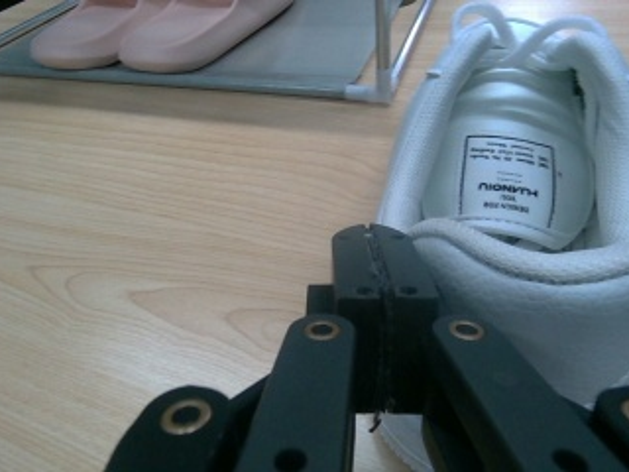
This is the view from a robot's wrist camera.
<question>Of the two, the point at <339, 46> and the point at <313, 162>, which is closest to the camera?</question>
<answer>point at <313, 162></answer>
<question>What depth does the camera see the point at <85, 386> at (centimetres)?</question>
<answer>19.4</answer>
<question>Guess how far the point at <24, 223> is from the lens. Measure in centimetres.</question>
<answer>28.0</answer>
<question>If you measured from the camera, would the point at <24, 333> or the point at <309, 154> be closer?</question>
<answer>point at <24, 333></answer>
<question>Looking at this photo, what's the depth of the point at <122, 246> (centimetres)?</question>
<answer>25.2</answer>
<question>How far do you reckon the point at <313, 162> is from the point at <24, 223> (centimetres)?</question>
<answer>19.0</answer>
